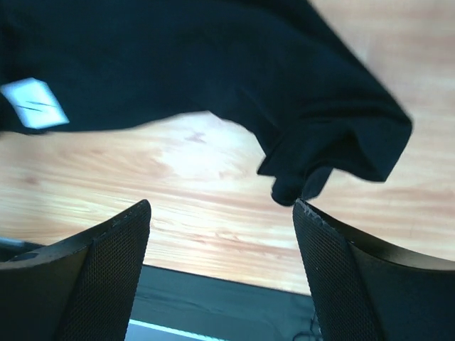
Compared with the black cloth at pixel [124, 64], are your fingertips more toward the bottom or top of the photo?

bottom

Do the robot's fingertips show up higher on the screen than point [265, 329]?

yes

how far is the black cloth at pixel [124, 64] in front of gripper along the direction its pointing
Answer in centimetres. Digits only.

18.1

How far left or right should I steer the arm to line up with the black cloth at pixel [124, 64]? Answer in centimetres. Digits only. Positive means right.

-10.2

